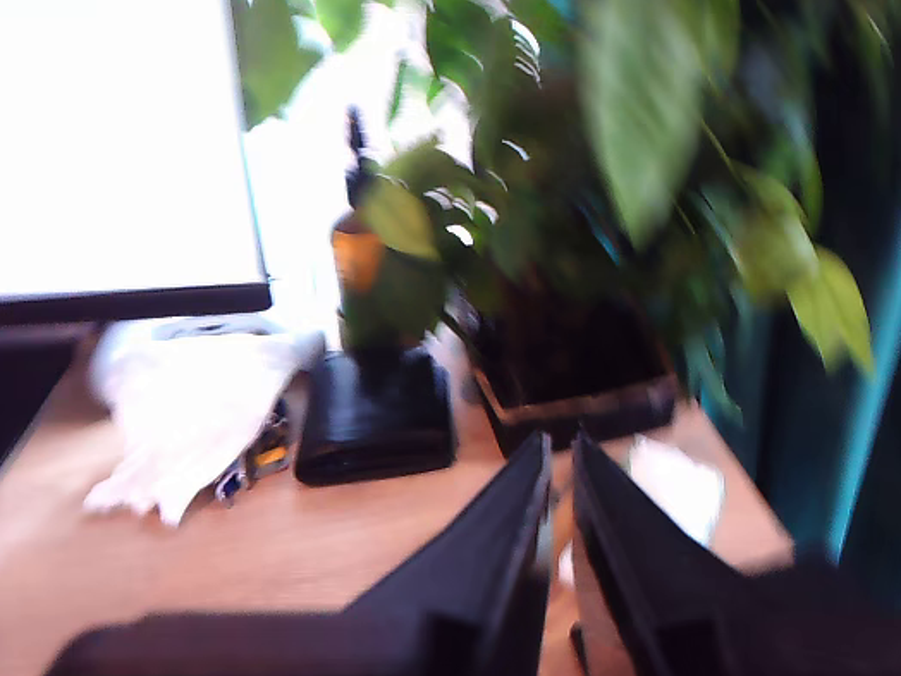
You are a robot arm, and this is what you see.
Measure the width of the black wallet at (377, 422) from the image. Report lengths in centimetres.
9.0 centimetres
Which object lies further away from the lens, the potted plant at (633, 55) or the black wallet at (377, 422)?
the black wallet
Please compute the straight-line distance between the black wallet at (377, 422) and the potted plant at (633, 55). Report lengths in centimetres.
33.8 centimetres
